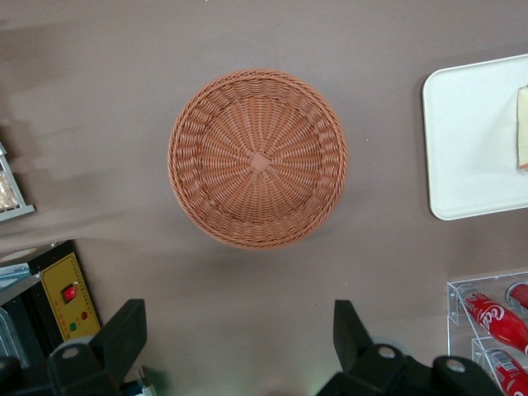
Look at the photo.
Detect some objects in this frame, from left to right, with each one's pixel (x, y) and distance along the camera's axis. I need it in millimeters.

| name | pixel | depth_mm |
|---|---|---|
| round wicker basket | [257, 158] | 559 |
| clear plastic organizer | [466, 338] | 643 |
| white rectangular tray | [470, 115] | 555 |
| red soda can | [502, 324] | 510 |

